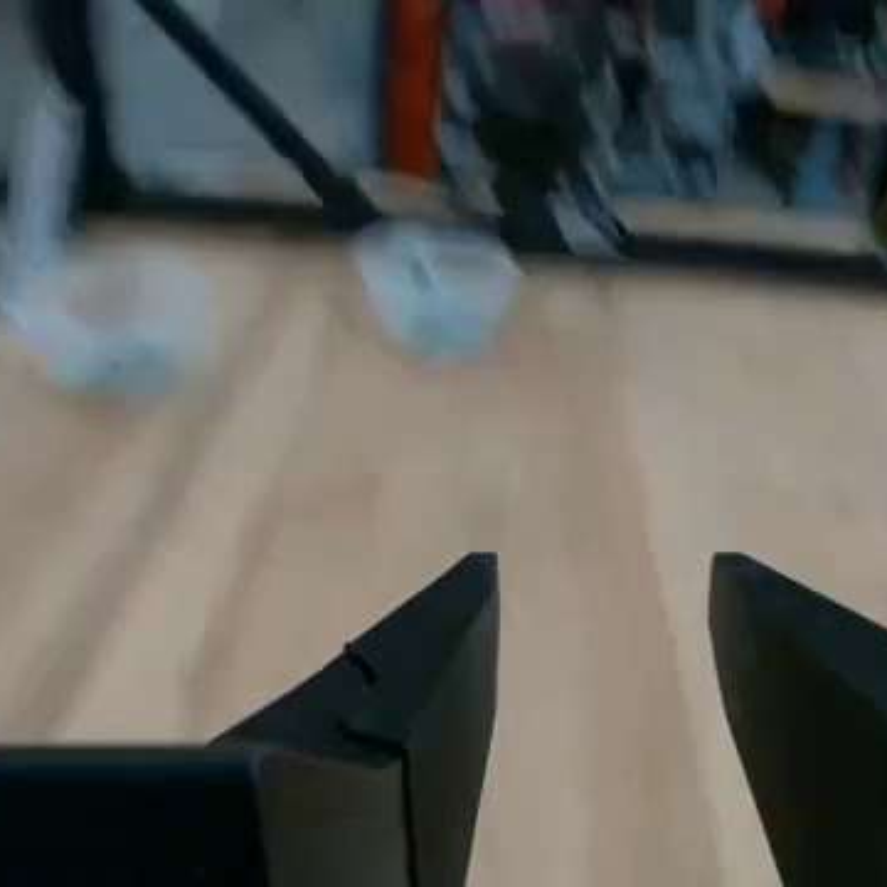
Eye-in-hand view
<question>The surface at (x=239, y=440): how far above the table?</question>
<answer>0 millimetres</answer>
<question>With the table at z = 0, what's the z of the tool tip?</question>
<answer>182 millimetres</answer>
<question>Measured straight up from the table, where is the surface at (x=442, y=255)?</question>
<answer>36 millimetres</answer>
